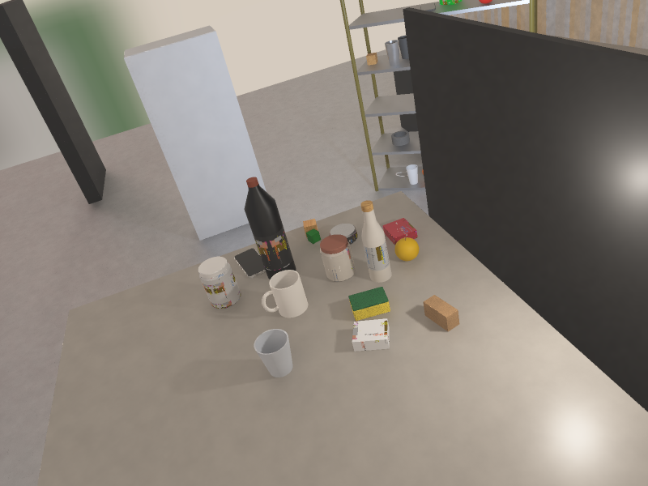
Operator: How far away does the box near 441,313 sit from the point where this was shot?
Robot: I'd estimate 1.19 meters.
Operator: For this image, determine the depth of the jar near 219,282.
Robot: Somewhere near 1.41 meters.
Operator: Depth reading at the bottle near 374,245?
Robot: 1.34 meters.
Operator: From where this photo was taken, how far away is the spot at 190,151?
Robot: It's 2.82 meters away.
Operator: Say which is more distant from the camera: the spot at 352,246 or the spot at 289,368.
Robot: I'd go with the spot at 352,246.
